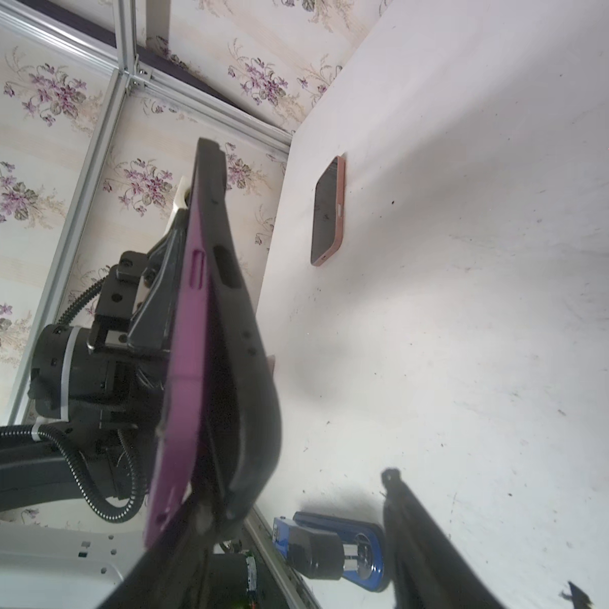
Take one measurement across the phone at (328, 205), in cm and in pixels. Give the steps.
Physical size ~ 15.2 cm
Edges: (325, 260), (332, 160)
Apparent size = sqrt((332 - 325)**2 + (260 - 160)**2) = 100 px
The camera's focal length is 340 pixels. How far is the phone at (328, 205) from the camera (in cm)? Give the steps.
Distance from the camera = focal length * physical size / apparent size = 340 * 15.2 / 100 = 51.7 cm
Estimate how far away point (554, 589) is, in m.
0.16
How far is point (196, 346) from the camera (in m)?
0.08
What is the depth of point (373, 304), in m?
0.35
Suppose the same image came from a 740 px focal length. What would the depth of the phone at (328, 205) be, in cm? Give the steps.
Distance from the camera = focal length * physical size / apparent size = 740 * 15.2 / 100 = 112.5 cm
